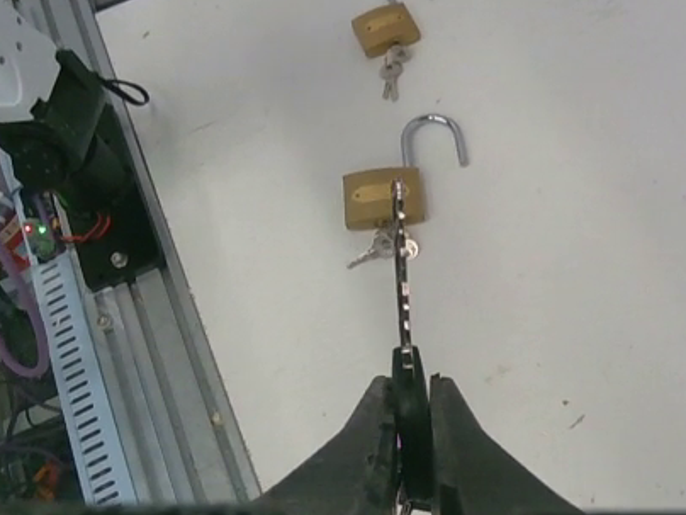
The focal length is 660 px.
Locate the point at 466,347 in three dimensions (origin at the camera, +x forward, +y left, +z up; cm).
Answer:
(50.7, -9.6, -7.0)

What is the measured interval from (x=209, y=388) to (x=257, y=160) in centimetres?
21.6

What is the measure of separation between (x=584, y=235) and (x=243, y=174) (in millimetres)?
309

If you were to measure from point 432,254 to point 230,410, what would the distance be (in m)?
0.206

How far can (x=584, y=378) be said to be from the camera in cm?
47.6

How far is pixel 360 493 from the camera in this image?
0.264 ft

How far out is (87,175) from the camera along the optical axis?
584mm

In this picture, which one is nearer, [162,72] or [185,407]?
[185,407]

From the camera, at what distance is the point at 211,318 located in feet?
1.847

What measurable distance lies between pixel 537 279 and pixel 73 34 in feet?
1.836

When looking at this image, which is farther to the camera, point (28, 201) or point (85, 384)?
point (28, 201)

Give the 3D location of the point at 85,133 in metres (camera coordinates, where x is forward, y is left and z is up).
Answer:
(0.545, 0.197, 0.094)

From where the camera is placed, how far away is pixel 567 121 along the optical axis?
1.923 ft

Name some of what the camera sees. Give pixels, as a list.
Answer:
- key (404, 294)

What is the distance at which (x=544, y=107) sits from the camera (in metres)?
0.597

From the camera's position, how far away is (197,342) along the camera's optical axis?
0.558m

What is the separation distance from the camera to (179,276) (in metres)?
0.590

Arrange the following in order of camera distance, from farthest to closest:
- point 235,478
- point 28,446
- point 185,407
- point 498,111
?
point 28,446
point 498,111
point 185,407
point 235,478
